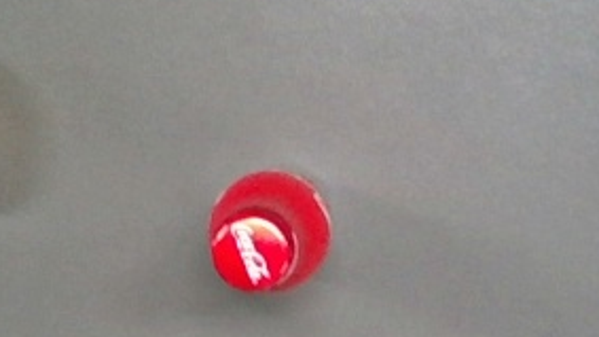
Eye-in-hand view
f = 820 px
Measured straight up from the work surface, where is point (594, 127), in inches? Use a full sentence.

Relative to the work surface, the height of point (594, 127) is 0.0 in.

